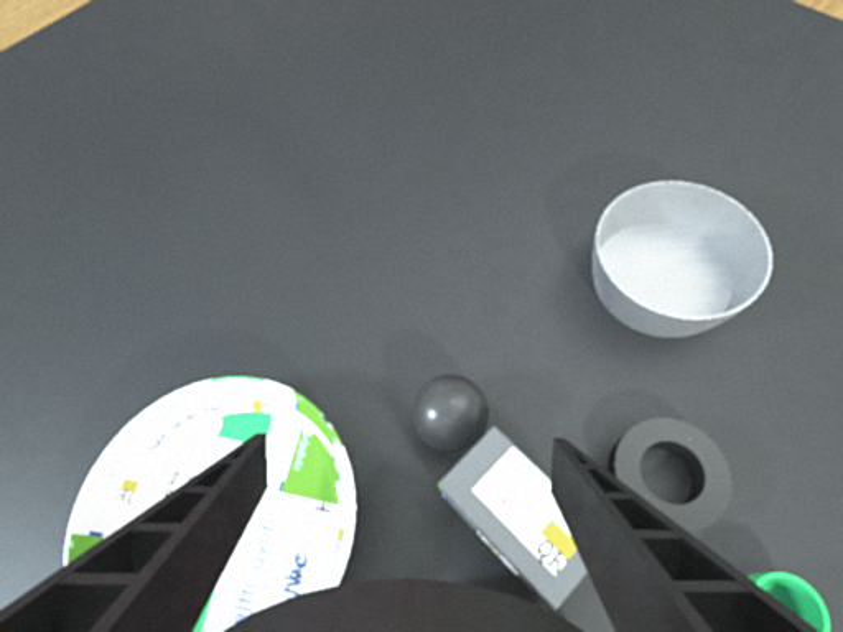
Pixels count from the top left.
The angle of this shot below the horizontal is 63 degrees.
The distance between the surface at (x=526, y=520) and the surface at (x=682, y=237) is 22 cm.
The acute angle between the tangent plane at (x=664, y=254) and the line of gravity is 90 degrees.
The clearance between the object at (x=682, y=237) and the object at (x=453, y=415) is 10 cm.
